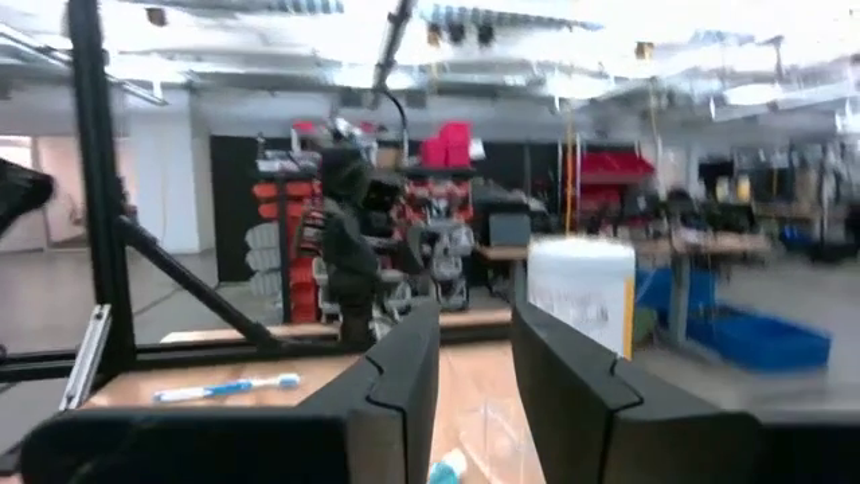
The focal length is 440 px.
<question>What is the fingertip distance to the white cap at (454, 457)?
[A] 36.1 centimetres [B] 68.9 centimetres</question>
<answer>A</answer>
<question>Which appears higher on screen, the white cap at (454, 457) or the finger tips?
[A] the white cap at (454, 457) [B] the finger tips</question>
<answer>B</answer>
